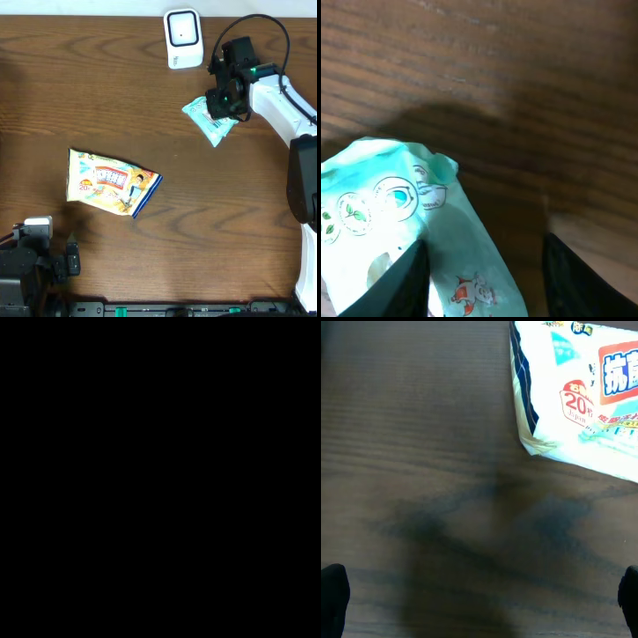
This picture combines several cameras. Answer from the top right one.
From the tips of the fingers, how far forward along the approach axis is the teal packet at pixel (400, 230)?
5 millimeters
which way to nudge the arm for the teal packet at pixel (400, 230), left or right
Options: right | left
left
